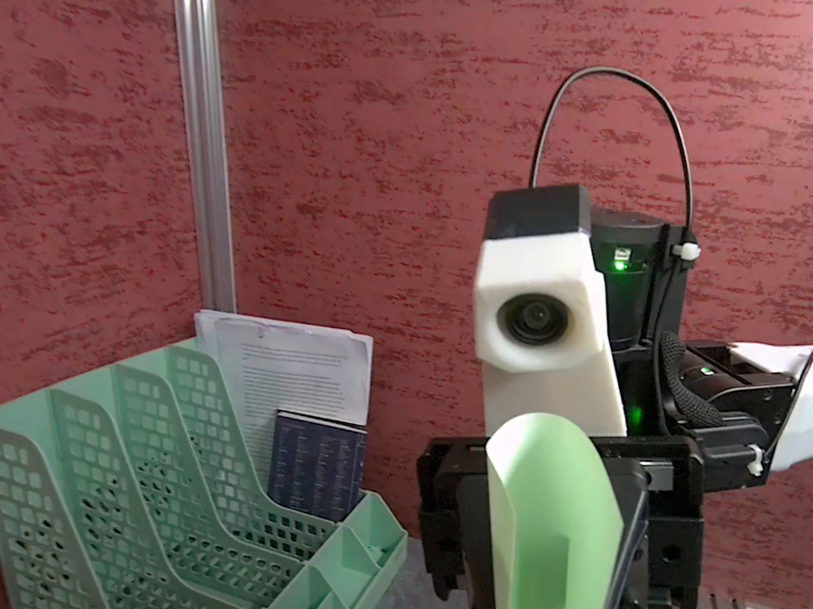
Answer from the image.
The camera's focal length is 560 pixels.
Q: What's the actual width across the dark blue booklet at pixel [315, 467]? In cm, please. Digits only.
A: 13.0
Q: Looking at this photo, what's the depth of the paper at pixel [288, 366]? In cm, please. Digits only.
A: 78.1
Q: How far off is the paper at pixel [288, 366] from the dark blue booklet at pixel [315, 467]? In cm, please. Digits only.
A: 13.7
